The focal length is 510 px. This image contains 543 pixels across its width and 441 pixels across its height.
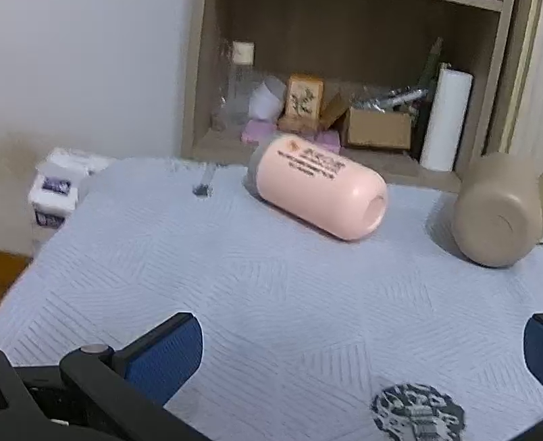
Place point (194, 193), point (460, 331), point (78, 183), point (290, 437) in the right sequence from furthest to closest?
point (78, 183)
point (194, 193)
point (460, 331)
point (290, 437)

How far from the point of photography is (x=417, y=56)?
0.977 metres

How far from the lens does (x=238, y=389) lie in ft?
0.803

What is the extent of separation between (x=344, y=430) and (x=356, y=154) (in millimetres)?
710

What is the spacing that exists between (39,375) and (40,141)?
1.301 metres

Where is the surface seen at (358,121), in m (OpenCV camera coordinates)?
(0.154, -0.178, 0.886)

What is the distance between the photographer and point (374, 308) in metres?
0.321

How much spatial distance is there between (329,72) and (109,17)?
0.543m

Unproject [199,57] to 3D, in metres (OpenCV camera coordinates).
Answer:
(-0.120, -0.256, 0.765)

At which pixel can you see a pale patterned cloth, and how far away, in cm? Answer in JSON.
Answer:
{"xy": [298, 296], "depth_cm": 32.6}

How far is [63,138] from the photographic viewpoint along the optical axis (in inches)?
48.18

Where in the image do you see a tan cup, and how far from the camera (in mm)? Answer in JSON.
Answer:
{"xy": [497, 210], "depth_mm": 358}

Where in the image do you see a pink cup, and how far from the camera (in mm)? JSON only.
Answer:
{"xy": [318, 186], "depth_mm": 392}

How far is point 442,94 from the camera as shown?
0.802 meters

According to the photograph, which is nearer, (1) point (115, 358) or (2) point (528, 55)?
(1) point (115, 358)

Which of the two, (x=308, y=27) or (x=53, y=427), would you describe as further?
(x=308, y=27)

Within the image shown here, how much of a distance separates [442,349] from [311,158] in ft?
0.621

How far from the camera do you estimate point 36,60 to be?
3.740 ft

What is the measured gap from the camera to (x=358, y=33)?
976 millimetres

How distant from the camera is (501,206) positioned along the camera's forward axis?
356 mm
